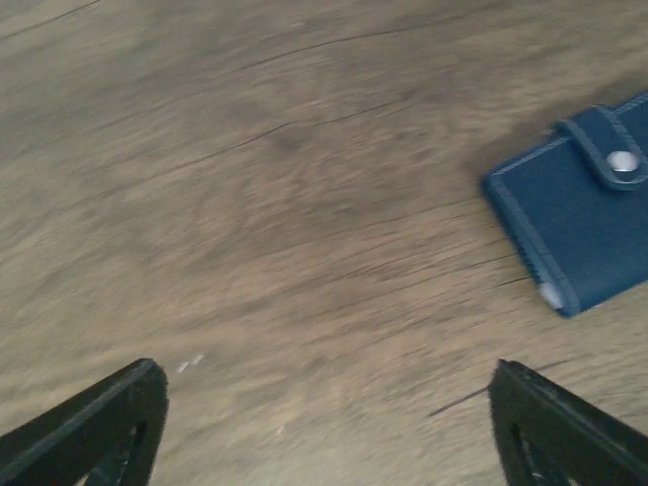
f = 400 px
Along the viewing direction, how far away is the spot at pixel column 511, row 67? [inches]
8.2 in
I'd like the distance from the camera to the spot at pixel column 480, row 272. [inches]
7.5 in
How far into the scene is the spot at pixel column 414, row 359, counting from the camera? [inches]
7.3 in
